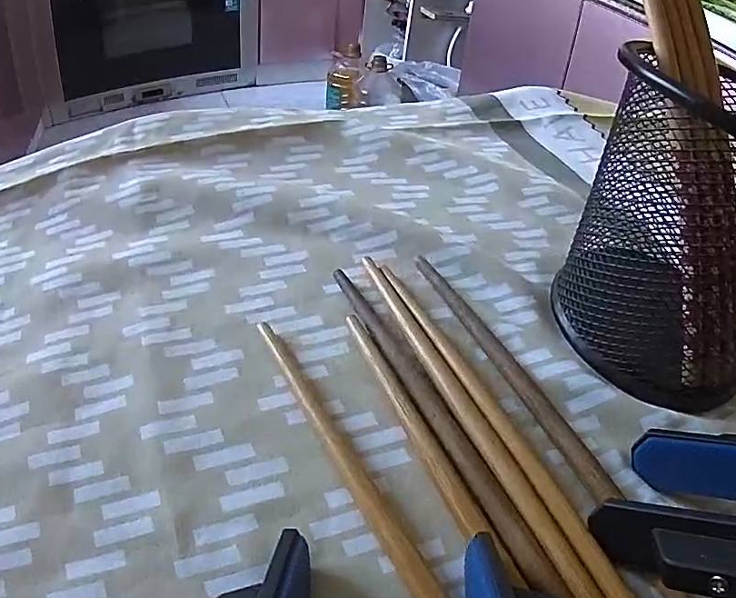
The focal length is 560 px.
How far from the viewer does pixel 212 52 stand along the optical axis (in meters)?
2.143

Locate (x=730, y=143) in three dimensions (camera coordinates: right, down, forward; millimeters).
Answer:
(87, -43, 113)

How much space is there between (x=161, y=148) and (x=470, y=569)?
229mm

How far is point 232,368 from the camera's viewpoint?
0.162 m

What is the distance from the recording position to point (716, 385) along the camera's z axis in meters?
0.158

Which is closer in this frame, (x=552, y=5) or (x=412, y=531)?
(x=412, y=531)

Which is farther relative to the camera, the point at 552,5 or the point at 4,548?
the point at 552,5

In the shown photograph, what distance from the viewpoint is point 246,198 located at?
0.732 feet

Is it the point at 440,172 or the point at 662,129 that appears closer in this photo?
the point at 662,129

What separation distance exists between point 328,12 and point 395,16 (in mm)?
553

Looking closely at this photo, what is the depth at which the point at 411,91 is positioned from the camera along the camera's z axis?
5.609 ft

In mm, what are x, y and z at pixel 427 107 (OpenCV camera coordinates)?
(34, -115, 319)

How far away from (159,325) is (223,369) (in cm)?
3.0

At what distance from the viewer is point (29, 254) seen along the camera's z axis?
19.9 cm

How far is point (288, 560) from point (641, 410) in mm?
119

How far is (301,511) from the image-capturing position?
0.423 feet

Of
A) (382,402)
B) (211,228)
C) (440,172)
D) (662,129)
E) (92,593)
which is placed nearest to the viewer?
(92,593)

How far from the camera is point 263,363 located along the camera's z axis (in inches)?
6.47

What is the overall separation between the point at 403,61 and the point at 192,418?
1772 mm

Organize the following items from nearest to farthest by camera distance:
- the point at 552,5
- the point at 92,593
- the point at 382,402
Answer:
the point at 92,593 < the point at 382,402 < the point at 552,5

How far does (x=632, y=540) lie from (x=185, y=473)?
0.114 m

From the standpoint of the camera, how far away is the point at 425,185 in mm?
251

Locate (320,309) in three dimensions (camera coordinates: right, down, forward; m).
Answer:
(-0.016, 0.003, 0.184)
